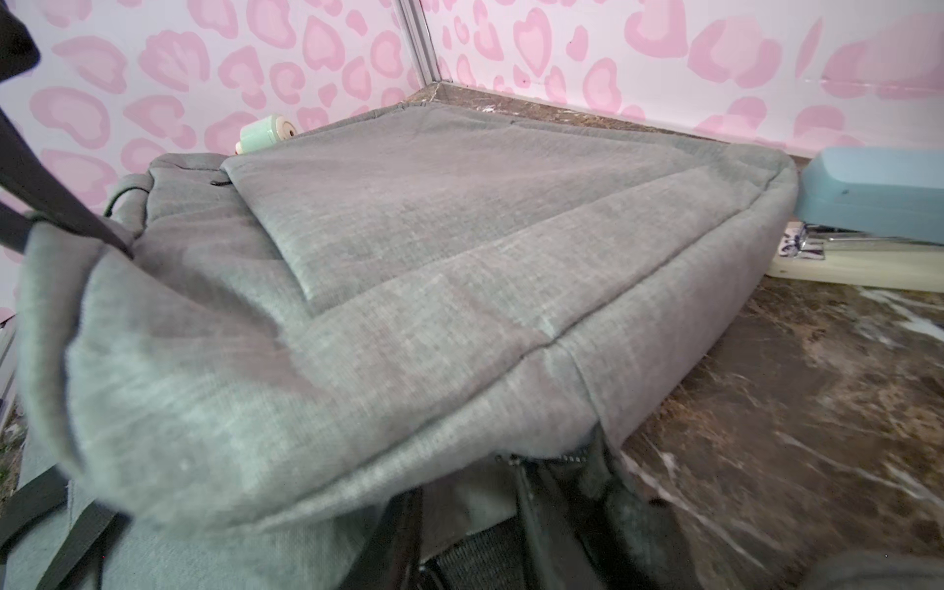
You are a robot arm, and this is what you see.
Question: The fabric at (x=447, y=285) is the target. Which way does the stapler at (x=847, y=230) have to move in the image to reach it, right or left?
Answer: left

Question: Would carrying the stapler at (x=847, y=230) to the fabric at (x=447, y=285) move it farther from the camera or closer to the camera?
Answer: closer

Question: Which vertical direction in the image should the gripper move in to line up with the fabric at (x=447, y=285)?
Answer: up

